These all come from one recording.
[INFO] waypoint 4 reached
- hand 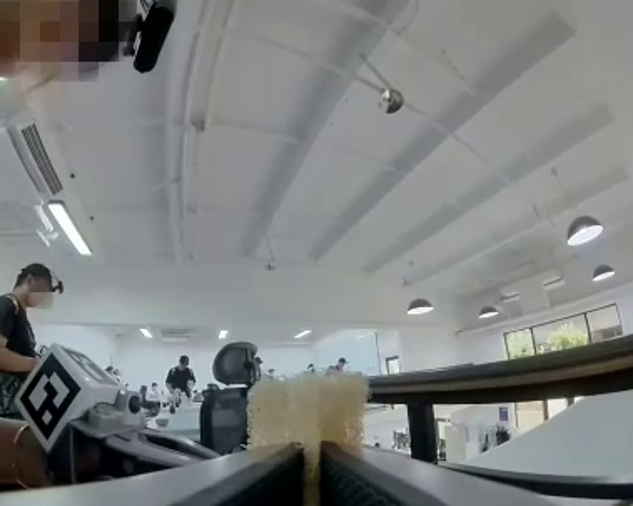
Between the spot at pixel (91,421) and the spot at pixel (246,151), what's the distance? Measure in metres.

Roughly 3.35 meters

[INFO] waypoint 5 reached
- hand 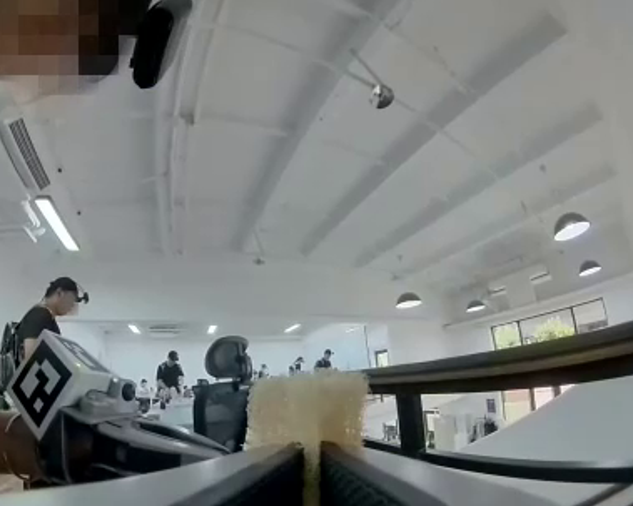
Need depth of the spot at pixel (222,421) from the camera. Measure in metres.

Roughly 0.84 meters

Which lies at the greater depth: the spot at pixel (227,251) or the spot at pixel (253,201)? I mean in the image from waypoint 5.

The spot at pixel (227,251)

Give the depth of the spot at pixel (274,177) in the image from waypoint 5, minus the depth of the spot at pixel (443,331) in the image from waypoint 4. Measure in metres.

-2.42 meters

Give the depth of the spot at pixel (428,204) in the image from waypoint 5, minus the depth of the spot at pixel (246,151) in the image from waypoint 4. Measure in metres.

1.46 meters

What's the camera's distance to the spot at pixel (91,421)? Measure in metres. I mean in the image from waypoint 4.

Roughly 0.13 meters

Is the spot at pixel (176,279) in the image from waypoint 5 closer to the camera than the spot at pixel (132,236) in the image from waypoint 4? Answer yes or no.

No

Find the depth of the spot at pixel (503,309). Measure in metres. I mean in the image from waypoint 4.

Roughly 5.56 meters

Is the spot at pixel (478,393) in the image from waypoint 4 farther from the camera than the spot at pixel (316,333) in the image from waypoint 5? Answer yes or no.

No

